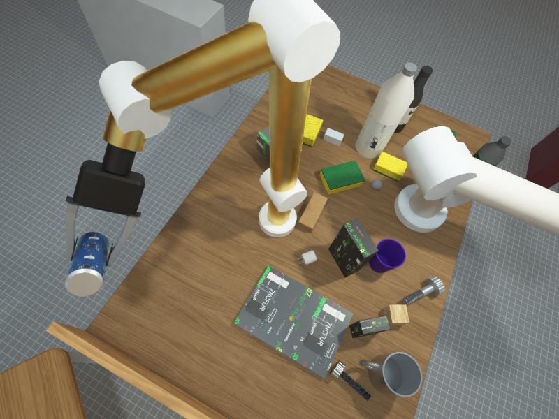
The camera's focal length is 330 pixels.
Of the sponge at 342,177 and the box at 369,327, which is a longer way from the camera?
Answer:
sponge
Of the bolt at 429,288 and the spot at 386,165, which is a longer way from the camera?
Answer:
spot at 386,165
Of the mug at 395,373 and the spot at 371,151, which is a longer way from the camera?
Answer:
spot at 371,151
